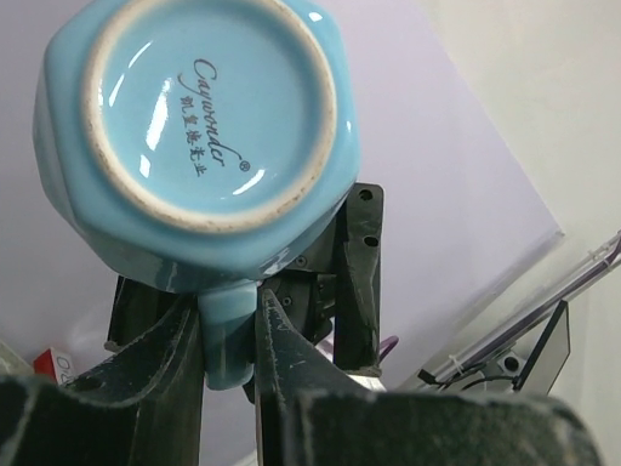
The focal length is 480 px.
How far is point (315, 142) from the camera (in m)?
0.10
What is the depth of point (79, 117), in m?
0.10
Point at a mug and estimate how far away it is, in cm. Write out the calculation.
Pixel: (195, 137)
Endpoints: (97, 253), (340, 43)
Apparent span = sqrt((340 - 97)^2 + (253 - 43)^2) = 321 px
True span: about 7.2 cm
Distance from the camera = focal length * true span / apparent span = 480 * 7.2 / 321 = 10.8 cm
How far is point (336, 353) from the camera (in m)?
0.21
